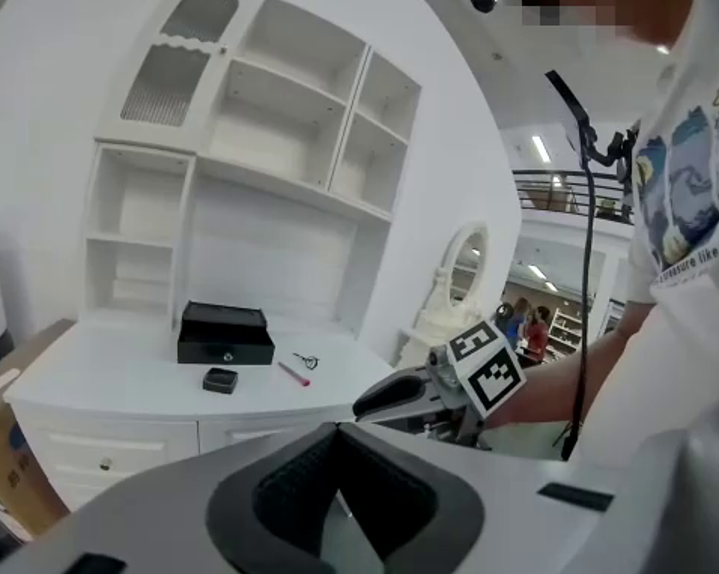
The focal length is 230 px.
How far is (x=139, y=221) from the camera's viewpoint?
1.902 feet

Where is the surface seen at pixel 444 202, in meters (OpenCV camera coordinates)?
(0.529, -0.532, 1.361)

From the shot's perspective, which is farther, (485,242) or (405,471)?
(485,242)

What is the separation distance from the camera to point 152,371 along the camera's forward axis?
1.135 ft

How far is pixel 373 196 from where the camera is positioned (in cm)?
95.1

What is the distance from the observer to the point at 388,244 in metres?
0.908

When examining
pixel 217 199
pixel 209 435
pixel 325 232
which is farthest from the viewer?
pixel 325 232

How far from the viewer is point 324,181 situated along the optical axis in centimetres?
72.0

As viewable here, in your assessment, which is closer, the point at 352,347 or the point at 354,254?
the point at 352,347

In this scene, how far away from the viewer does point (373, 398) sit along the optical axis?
0.942 feet

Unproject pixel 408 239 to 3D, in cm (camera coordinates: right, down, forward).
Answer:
(27.3, -26.6, 126.4)

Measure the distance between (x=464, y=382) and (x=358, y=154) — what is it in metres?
1.028

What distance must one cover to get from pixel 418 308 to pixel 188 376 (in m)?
1.330

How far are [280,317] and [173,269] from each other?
0.490 meters

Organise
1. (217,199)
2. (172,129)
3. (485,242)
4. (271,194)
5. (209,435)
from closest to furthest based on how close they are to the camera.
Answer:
(209,435)
(172,129)
(217,199)
(271,194)
(485,242)

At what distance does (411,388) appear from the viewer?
0.280 m

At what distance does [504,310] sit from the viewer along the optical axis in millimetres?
2202

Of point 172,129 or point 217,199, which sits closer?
point 172,129

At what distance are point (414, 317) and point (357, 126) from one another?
1.125 m

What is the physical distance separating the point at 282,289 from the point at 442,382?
833 millimetres

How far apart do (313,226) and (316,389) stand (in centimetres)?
69.5

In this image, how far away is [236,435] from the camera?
13.58 inches

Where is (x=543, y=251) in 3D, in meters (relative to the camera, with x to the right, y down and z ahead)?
(3.715, -0.789, 3.989)
